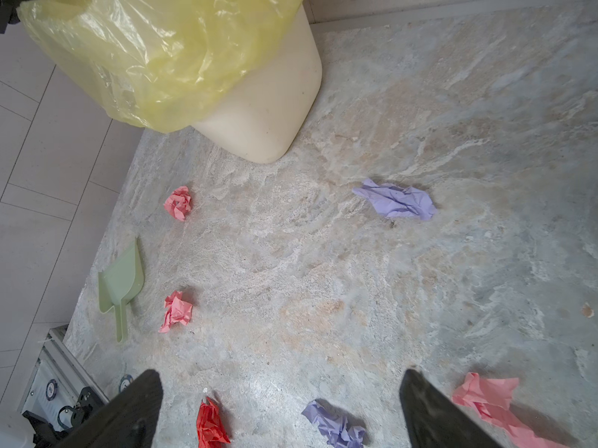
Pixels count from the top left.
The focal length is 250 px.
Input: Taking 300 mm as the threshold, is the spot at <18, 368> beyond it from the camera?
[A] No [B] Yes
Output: B
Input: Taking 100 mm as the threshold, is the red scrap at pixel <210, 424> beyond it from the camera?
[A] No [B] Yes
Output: B
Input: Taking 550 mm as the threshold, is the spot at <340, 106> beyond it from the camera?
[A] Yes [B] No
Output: B
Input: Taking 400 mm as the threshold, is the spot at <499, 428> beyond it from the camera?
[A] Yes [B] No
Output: B
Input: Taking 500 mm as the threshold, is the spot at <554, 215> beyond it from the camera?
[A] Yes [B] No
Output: B
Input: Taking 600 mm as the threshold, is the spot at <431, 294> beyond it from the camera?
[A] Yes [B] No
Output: B
